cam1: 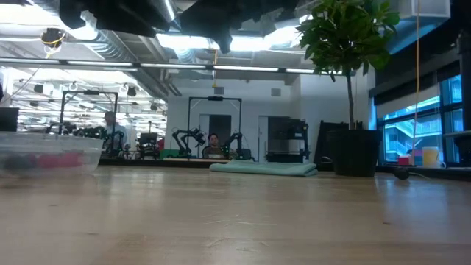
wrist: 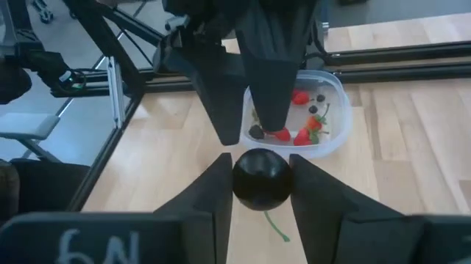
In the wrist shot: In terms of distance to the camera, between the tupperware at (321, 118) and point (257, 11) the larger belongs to the tupperware at (321, 118).
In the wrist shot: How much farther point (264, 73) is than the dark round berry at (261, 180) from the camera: 0.027m.
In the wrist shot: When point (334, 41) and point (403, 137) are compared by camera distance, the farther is point (334, 41).
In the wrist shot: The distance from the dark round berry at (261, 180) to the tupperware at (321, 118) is 0.351m.
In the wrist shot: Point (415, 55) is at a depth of 0.443m.
